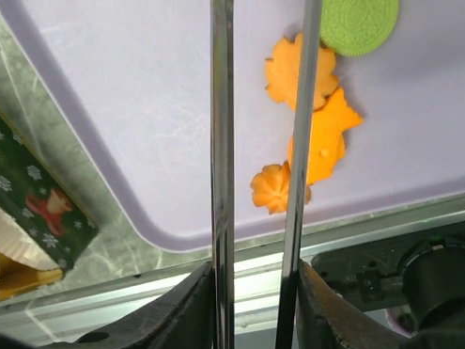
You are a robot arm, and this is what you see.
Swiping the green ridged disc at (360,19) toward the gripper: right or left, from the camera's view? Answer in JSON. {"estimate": "left"}
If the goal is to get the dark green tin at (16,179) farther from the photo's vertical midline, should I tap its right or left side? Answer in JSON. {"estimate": "right"}
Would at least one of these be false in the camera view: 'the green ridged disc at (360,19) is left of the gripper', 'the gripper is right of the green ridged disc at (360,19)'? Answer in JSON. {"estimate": "yes"}
